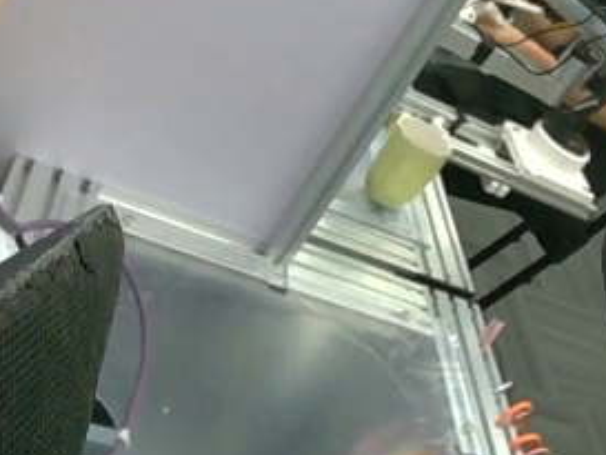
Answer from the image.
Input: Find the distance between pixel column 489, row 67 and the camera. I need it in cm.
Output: 97.3 centimeters.
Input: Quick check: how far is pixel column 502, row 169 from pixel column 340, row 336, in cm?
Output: 59.9 centimeters.
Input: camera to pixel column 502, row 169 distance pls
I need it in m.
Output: 1.444 meters.
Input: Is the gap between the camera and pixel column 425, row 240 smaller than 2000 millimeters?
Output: Yes.
